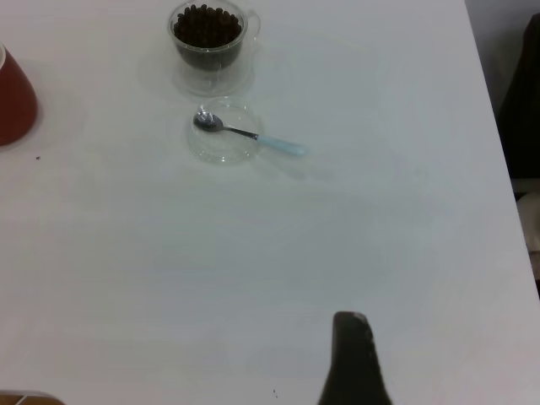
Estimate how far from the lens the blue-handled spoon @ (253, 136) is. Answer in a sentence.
Relative to the camera, the blue-handled spoon @ (253, 136) sits at a depth of 0.576 m.

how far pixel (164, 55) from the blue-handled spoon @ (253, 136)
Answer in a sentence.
The 3D distance between pixel (164, 55) and the blue-handled spoon @ (253, 136) comes to 0.165 m.

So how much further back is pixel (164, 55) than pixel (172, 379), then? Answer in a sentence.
Depth-wise, pixel (164, 55) exceeds pixel (172, 379) by 0.193 m.

